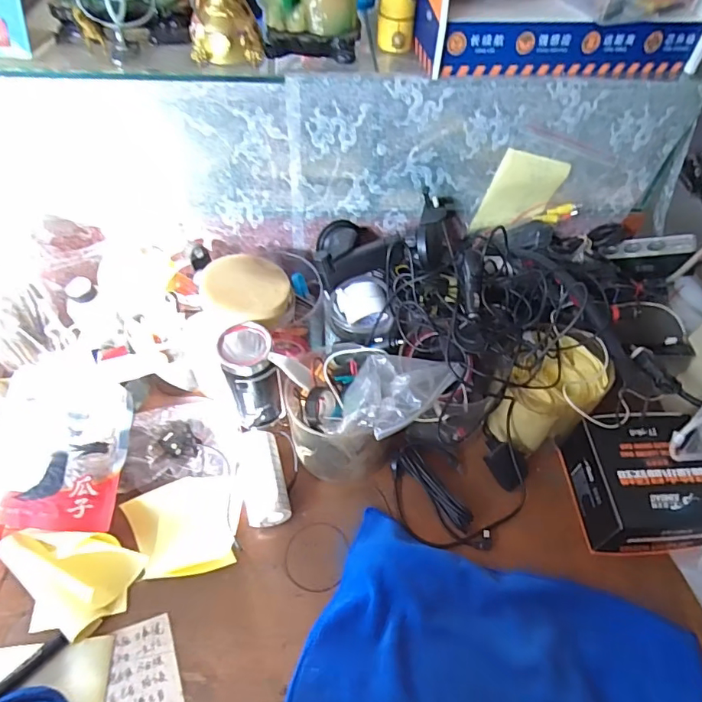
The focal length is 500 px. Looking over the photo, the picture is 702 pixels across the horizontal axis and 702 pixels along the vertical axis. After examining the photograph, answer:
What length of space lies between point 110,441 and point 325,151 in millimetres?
403

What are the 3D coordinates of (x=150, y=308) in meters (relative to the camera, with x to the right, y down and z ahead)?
(-0.235, -0.049, 0.606)

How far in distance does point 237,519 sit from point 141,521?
0.106 meters

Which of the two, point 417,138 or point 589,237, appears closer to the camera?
point 417,138

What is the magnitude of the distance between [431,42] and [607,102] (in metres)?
0.212

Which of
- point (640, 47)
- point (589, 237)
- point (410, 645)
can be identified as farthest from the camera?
point (589, 237)

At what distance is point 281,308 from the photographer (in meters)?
0.591

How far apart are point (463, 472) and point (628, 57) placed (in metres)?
0.506

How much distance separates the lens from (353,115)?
55.2 centimetres

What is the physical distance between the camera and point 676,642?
1.615ft

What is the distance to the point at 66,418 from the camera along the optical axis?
1.822 ft

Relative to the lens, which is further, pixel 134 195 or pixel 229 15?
pixel 134 195

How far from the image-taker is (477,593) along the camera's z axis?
20.02 inches

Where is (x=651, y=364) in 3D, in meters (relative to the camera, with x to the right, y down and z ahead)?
(0.354, 0.016, 0.578)

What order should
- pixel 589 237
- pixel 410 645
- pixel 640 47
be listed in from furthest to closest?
pixel 589 237 → pixel 640 47 → pixel 410 645

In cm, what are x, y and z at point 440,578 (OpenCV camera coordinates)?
(9.3, 23.8, 51.6)

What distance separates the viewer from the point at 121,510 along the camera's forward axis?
1.845 ft

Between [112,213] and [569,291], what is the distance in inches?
22.07

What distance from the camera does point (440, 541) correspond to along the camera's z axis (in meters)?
0.587

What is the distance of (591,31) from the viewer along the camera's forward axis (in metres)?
0.524

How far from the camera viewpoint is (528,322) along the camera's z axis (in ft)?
1.920

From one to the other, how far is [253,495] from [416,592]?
206mm
